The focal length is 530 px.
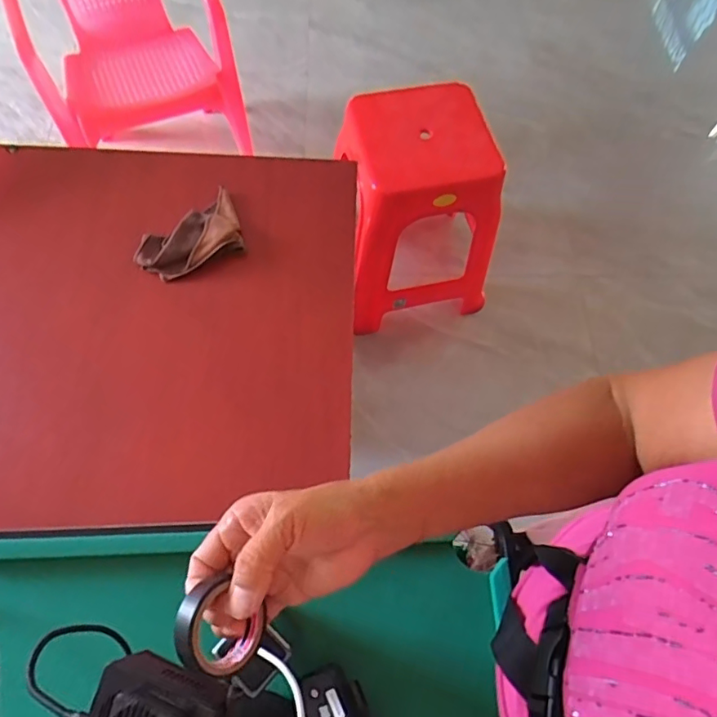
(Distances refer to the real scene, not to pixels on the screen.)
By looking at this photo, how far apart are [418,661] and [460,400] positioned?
939 millimetres

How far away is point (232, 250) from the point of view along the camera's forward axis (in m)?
0.854

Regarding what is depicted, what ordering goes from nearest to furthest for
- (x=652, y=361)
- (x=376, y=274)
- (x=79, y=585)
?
(x=79, y=585) → (x=376, y=274) → (x=652, y=361)

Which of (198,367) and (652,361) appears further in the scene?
(652,361)

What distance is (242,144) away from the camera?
1559mm

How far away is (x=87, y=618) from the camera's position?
56.0 cm

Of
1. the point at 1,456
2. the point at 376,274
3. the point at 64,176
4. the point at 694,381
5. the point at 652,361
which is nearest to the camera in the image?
the point at 694,381

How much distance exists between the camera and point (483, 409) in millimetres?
1451

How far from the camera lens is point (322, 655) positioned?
1.788 ft

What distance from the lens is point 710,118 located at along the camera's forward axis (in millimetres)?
2084

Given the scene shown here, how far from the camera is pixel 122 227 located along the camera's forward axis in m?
0.893

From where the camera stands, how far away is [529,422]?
0.347 m

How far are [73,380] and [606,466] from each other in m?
0.720

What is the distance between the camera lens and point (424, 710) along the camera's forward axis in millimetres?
532

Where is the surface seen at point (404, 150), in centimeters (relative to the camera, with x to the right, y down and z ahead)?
(9.4, -42.5, 109.0)

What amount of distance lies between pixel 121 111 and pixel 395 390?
46.06 inches

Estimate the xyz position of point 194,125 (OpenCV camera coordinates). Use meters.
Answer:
(-0.500, -0.712, 1.628)

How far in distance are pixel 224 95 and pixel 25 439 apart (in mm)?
1066

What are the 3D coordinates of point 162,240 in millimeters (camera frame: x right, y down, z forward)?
(-320, -192, 869)

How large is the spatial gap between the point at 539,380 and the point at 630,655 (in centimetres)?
129.9

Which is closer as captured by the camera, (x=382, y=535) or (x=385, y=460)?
(x=382, y=535)

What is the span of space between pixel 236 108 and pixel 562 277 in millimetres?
1018

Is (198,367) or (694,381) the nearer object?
(694,381)
